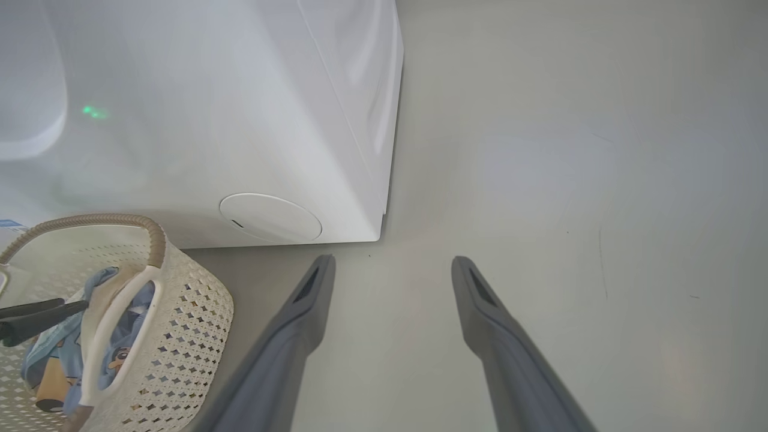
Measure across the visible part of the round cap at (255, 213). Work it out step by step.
Real size ≈ 10.4 cm
Edges: (220, 205), (321, 230)
Size in the image = √((321 − 220)² + (230 − 205)²) = 104 px
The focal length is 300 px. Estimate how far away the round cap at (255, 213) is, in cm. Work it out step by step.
Depth = focal length × real size ÷ size in the image = 300 × 10.4 ÷ 104 = 30.0 cm
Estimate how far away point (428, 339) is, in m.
0.29
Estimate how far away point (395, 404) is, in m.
0.27
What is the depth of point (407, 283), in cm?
32.7
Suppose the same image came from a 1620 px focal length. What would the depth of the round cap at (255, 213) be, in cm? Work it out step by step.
Depth = focal length × real size ÷ size in the image = 1620 × 10.4 ÷ 104 = 162.0 cm
